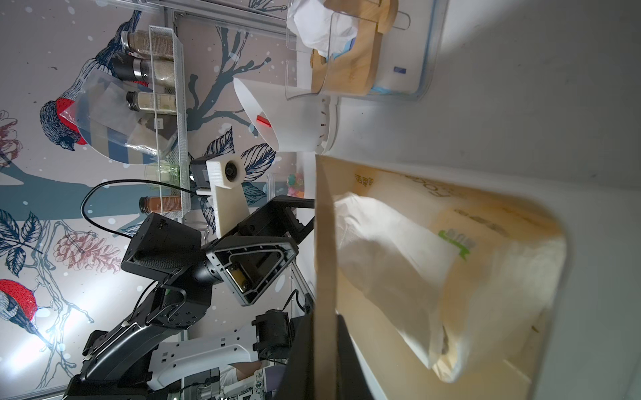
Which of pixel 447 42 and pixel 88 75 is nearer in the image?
pixel 447 42

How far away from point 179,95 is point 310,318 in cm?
69.1

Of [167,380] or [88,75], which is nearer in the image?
[167,380]

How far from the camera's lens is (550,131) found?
0.439ft

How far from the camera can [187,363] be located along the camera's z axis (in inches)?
16.94

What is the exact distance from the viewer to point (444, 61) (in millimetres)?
201

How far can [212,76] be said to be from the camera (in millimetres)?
688

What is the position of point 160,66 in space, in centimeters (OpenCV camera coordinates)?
(-40.0, -30.4, 55.6)

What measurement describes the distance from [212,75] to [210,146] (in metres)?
0.20

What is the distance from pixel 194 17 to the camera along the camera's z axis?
0.65 meters

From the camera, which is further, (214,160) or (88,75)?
(88,75)

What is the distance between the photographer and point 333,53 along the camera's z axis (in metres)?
0.26

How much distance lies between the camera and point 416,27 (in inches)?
7.61

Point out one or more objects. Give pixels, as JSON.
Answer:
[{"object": "tissue pack", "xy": [399, 250]}]

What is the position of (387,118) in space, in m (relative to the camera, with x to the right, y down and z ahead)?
(0.082, -0.092, 0.281)

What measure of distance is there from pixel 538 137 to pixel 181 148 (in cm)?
69.8

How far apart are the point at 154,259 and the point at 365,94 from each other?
0.28 m

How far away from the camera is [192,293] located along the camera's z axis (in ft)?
1.00
